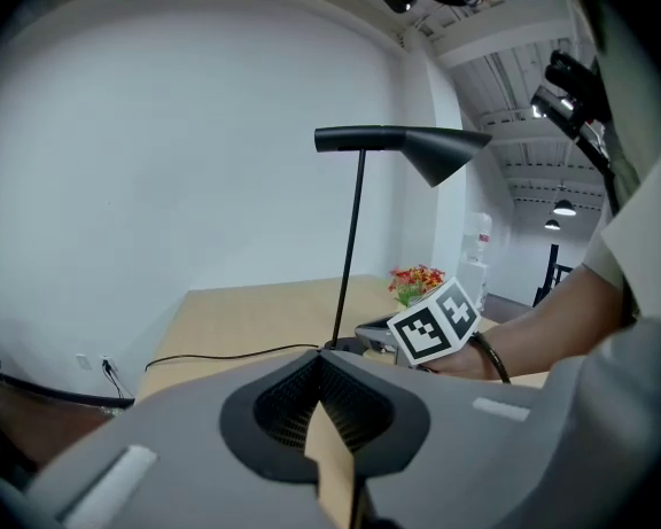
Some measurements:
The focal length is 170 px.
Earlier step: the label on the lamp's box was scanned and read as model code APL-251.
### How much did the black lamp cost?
I can't tell the lamp's price from this photo.

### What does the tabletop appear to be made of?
It appears to be made of light-colored wood or a wood-look laminate.

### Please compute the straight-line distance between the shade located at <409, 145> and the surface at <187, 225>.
72.8 cm.

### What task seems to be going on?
Handling or positioning a desk lamp

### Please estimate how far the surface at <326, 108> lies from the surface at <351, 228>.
84.4 cm.

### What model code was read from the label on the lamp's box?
The model code read from the label was APL-251.

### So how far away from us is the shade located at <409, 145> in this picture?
23.0 cm.

